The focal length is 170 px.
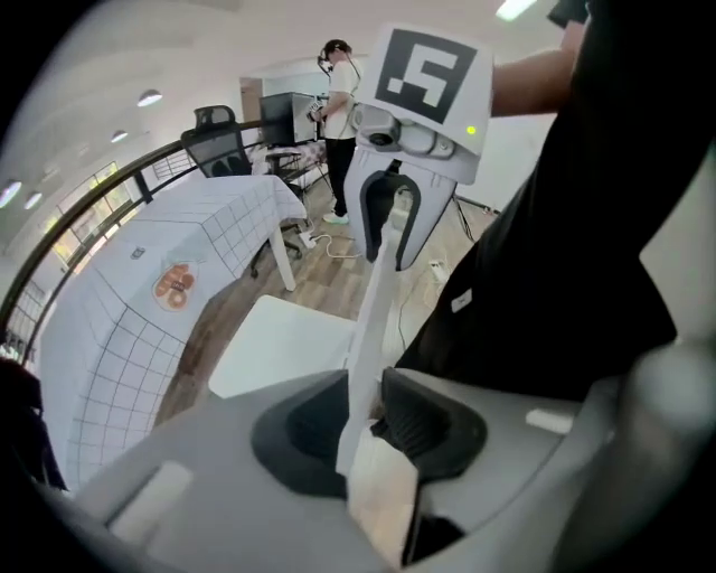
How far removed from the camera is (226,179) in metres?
0.577

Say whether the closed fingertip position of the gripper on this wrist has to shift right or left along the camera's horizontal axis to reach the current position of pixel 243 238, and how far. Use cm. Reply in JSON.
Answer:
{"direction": "left", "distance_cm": 44.5}

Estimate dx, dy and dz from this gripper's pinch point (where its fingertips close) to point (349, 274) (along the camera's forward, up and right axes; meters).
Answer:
(1.191, 0.138, -0.100)

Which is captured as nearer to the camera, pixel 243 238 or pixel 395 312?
pixel 243 238

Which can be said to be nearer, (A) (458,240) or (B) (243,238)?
(B) (243,238)

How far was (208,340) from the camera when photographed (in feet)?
2.890

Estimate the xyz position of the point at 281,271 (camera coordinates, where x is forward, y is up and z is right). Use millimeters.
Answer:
(989, 89, -498)

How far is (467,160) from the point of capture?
0.091 meters

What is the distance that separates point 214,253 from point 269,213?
0.309m

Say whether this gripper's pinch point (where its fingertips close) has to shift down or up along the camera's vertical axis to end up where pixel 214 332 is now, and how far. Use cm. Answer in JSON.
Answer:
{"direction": "down", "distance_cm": 27.1}

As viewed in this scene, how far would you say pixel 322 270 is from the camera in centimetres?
129.5

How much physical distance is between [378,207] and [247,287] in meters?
1.324

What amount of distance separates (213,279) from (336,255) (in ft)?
3.359

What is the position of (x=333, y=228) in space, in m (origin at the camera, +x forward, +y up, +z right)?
(1.649, 0.576, -0.278)

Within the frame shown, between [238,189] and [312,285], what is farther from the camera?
[312,285]

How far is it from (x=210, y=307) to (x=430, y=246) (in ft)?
6.601

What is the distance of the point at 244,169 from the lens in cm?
98.3

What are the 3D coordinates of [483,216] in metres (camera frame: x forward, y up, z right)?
(2.360, 1.164, 2.057)

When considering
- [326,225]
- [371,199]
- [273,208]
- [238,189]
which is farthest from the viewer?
[326,225]

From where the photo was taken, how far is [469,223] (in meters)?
2.115

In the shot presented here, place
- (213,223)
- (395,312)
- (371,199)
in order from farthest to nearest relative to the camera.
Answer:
(395,312) > (213,223) > (371,199)

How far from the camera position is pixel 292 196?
2.324 feet

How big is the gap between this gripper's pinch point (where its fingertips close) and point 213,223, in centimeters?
58.7

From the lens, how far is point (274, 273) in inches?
48.64

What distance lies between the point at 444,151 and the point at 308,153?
140.9cm

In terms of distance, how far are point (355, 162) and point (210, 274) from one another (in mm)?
573

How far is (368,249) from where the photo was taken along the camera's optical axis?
0.169m
